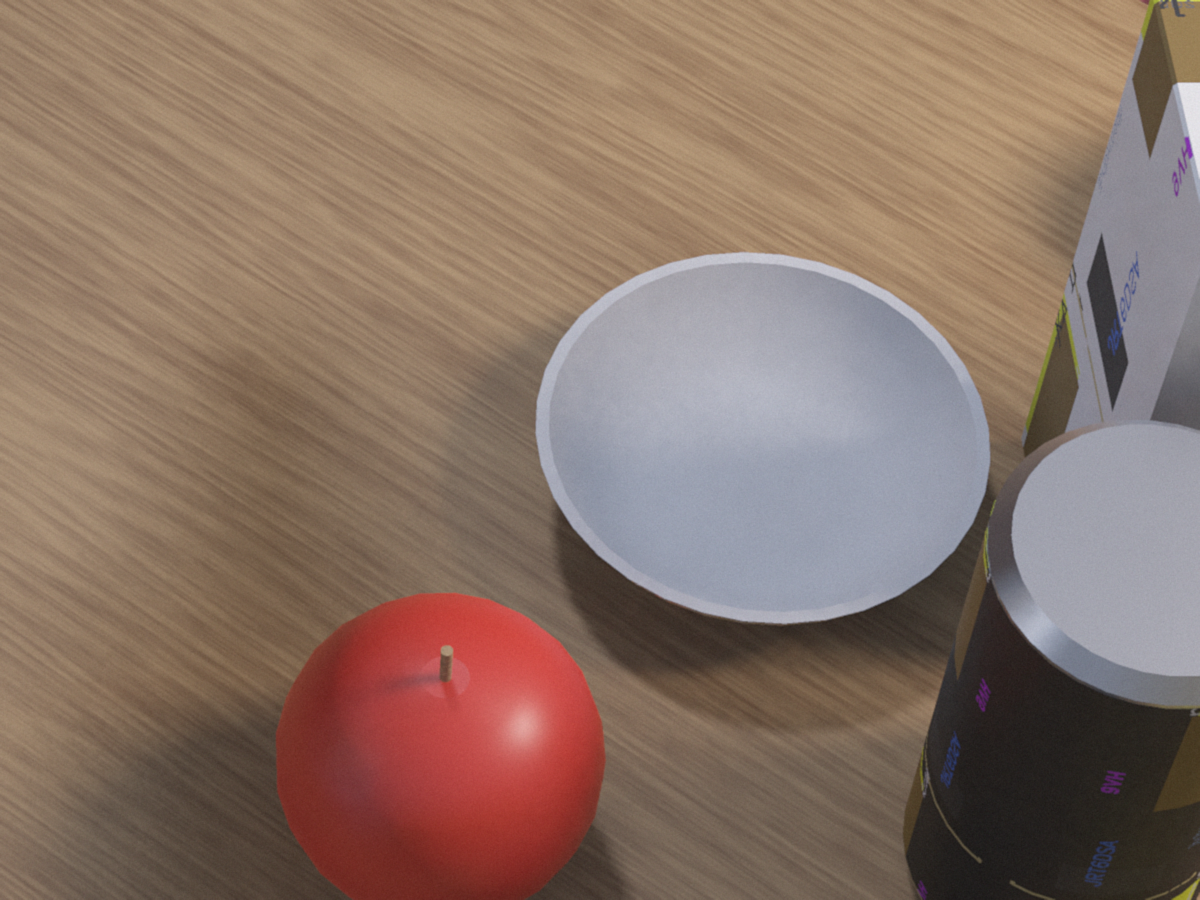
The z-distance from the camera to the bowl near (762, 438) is 0.80 metres.
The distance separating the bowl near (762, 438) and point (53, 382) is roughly 0.17 metres.
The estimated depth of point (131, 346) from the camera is 0.80 metres.
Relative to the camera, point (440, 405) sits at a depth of 0.80 metres.
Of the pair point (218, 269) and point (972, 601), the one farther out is point (218, 269).
